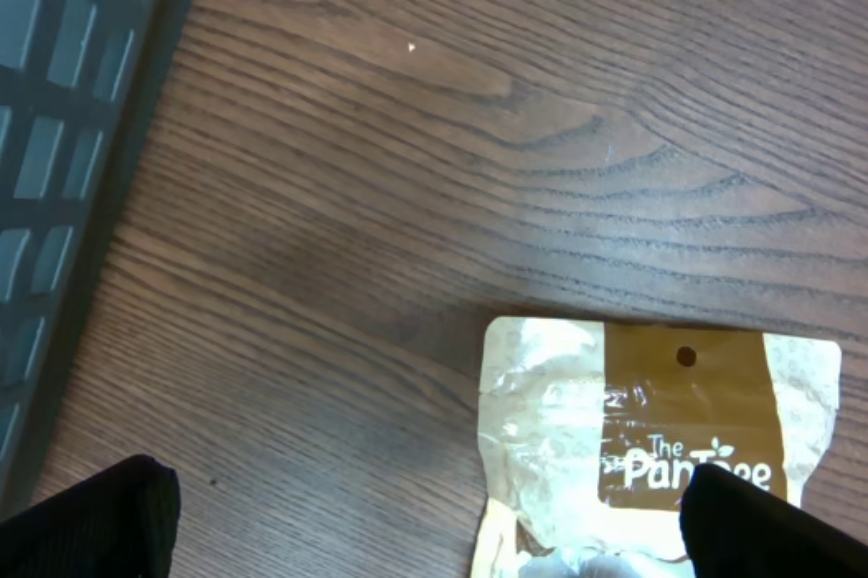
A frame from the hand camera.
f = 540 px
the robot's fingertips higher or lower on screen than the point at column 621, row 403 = lower
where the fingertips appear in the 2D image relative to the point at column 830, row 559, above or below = above
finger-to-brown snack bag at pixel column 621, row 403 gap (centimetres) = 11.7
